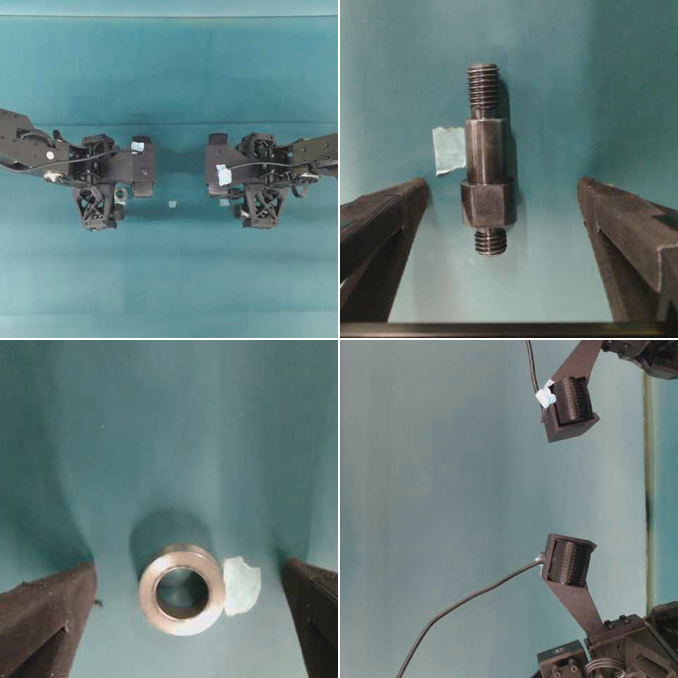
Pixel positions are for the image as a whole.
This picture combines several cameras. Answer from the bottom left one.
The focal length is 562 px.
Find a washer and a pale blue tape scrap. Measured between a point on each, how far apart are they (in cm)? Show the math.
Washer: at (181, 590), depth ≈ 16.9 cm
Pale blue tape scrap: at (242, 586), depth ≈ 17.0 cm
Offset across the image ≈ 1.8 cm
Depth offset = 17.0 - 16.9 = 0.1 cm
Straight-line distance = √(offset across the image² + depth offset²) = √(1.8² + 0.1²) = 1.8 cm
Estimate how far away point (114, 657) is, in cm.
17.5
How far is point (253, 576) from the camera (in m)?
0.169
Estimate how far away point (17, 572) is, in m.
0.168
